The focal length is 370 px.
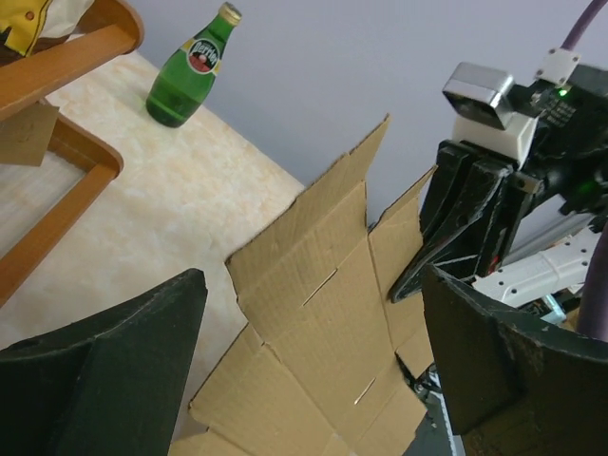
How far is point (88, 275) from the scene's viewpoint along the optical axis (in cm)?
33.0

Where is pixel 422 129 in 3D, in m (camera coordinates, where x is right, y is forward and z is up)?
(0.220, 0.718, 0.192)

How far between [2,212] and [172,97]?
278 mm

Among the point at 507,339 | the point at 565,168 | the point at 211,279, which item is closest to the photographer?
the point at 507,339

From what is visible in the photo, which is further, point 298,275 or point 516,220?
point 516,220

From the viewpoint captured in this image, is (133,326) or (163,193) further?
(163,193)

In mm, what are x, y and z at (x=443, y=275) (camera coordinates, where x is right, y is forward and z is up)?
(47, 131, -16)

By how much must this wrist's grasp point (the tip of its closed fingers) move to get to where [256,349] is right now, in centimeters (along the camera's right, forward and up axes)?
(-2.7, 3.5, -4.1)

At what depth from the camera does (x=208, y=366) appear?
357 millimetres

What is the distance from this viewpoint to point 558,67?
0.23 meters

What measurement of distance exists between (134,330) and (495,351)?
88 millimetres

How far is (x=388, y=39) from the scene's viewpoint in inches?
24.86

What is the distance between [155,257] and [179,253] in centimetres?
3.1

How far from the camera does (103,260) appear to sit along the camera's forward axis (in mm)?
348

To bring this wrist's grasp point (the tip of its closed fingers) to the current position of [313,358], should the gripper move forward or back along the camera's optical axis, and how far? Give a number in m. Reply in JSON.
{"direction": "forward", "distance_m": 0.085}

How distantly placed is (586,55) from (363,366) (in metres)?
0.66

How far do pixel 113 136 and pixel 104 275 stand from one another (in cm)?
20.5

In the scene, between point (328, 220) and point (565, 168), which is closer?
point (328, 220)

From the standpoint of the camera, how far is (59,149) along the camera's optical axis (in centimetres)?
37.7

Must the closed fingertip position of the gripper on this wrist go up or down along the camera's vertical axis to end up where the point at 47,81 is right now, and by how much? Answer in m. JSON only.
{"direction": "up", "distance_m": 0.106}

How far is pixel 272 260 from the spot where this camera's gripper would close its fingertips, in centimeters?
2.4

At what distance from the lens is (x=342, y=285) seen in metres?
0.23

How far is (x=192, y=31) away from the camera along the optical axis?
64.6cm

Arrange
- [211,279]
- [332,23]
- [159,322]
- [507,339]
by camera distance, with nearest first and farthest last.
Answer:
[507,339] → [159,322] → [211,279] → [332,23]

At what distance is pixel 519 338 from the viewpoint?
0.257 ft

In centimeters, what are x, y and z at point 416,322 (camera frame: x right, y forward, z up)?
(10.2, 35.1, -8.9)

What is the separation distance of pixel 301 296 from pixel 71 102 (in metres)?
0.42
